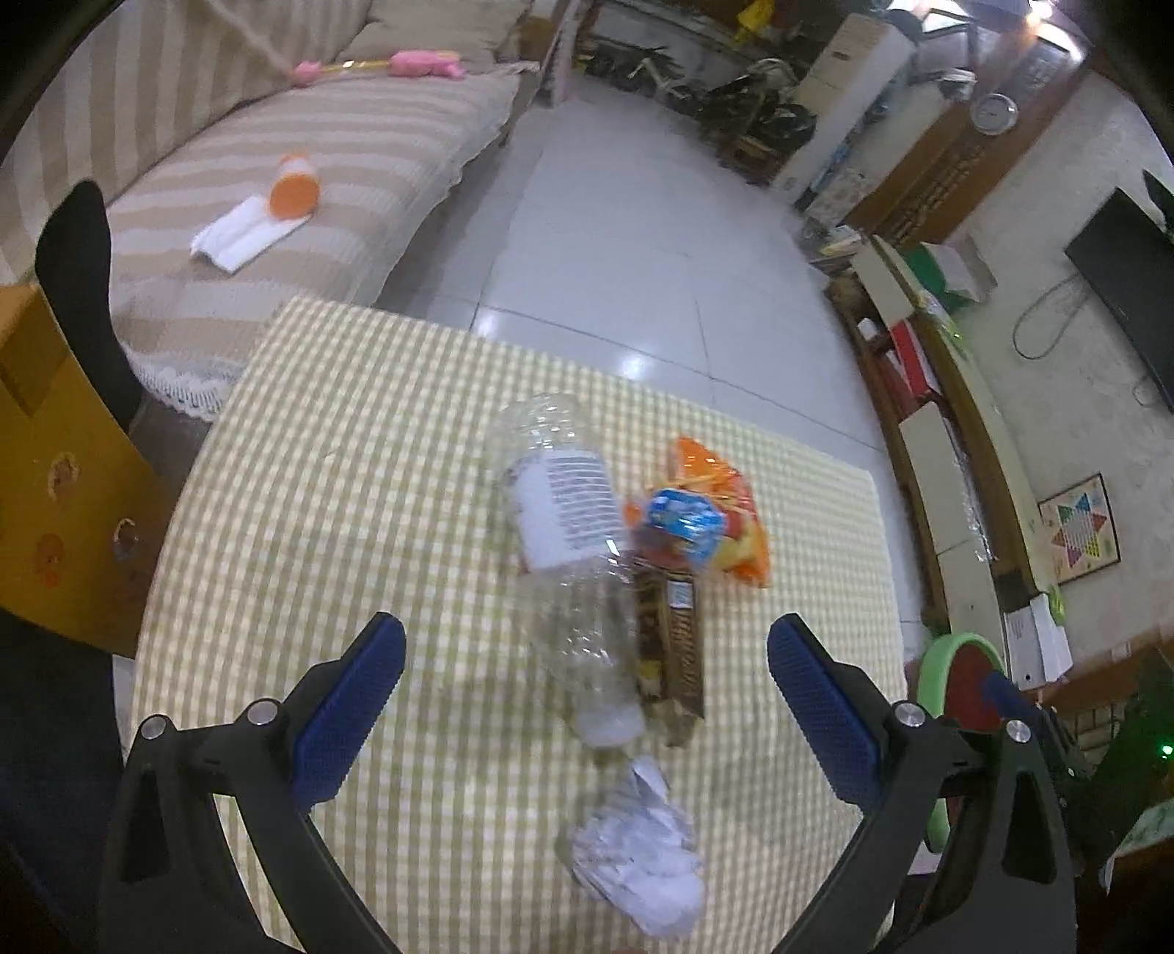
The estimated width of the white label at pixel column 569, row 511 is 4.7 cm.
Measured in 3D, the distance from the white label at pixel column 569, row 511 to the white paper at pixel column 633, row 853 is 15.6 cm.
